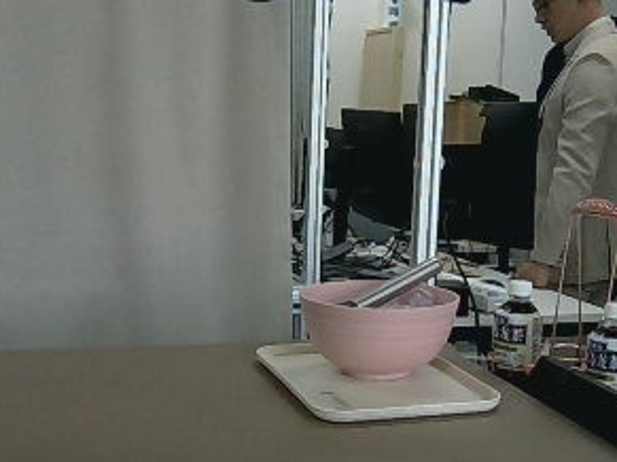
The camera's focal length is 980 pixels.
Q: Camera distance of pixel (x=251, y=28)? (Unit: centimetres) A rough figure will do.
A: 193
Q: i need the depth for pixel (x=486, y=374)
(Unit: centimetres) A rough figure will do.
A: 120
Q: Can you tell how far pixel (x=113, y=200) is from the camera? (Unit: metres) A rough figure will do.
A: 1.88
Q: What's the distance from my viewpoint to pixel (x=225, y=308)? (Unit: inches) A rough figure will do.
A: 77
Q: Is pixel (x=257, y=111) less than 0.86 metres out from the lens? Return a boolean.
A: false
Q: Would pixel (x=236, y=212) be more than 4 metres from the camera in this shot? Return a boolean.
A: false
